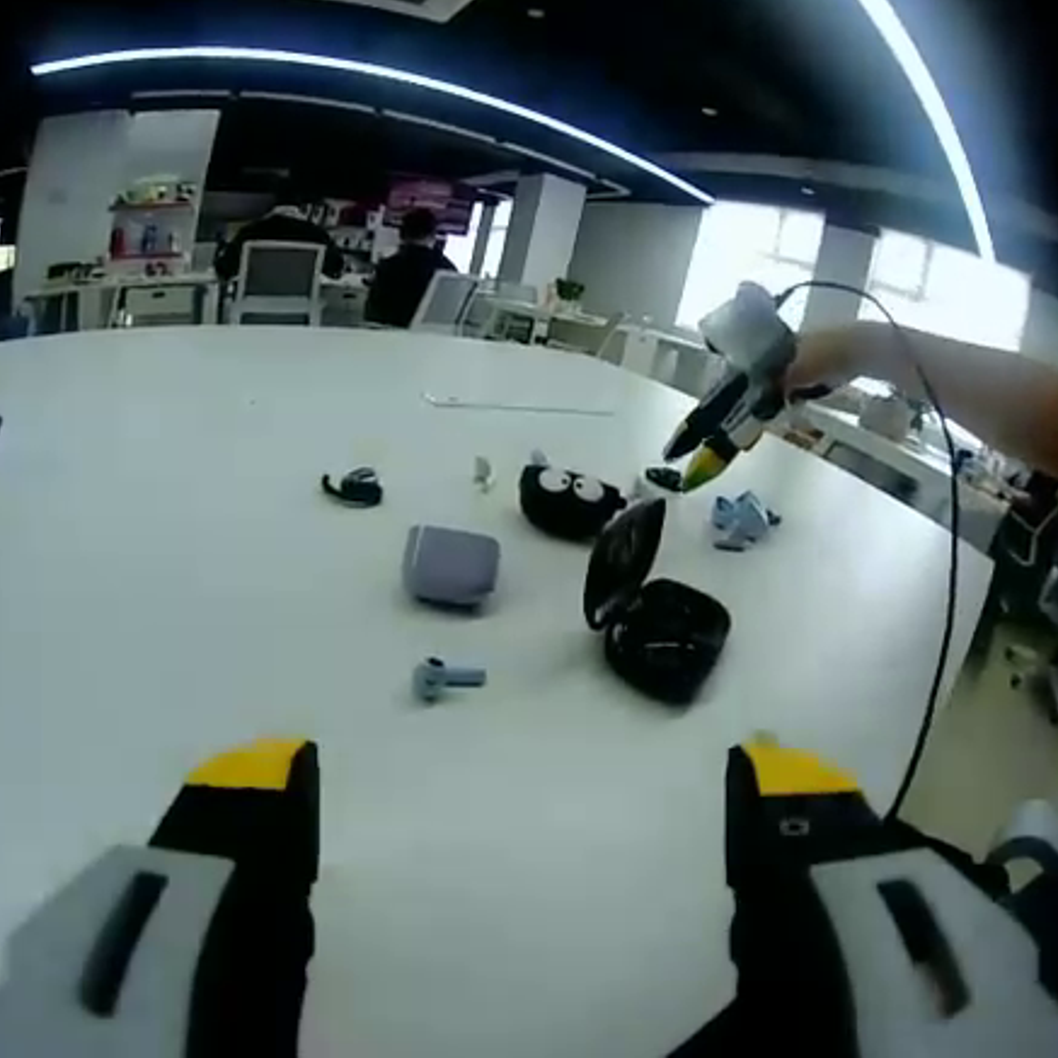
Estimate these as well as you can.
Judging by the image, how wide do you think the closed case is (cm)? A rough figure will do.
About 5 centimetres across.

From where this photo was taken, how far away is the table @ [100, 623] (cm)? A rough figure will do.
I'd say 17 centimetres.

The closed case is how far from the camera (cm)? A rough figure will do.
25 centimetres or so.

